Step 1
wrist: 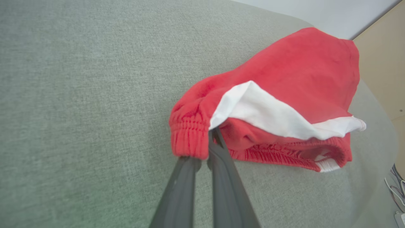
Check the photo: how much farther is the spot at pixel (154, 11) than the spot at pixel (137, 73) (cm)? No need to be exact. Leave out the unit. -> 6
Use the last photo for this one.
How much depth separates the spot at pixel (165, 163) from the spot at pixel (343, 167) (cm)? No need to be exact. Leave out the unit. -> 10
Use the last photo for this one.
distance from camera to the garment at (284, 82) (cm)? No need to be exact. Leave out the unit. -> 17
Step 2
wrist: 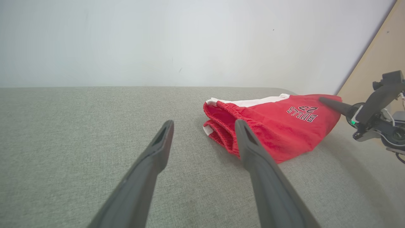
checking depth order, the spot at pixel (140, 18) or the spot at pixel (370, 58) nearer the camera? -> spot at pixel (140, 18)
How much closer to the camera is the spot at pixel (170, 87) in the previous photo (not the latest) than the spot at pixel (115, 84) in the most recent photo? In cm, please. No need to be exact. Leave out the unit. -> 35
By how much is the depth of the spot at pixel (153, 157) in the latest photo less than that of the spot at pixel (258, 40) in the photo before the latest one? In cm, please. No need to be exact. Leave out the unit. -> 20
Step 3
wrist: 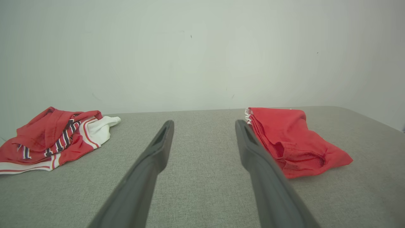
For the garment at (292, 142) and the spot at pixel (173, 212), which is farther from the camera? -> garment at (292, 142)
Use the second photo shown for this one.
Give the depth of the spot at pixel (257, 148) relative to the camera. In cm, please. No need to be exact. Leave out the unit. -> 8
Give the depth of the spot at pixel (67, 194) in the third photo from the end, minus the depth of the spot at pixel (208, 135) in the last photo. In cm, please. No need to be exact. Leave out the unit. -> -27
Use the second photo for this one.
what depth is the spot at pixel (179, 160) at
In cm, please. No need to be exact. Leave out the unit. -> 21
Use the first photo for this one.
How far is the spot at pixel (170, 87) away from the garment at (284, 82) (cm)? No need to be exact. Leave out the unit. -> 13
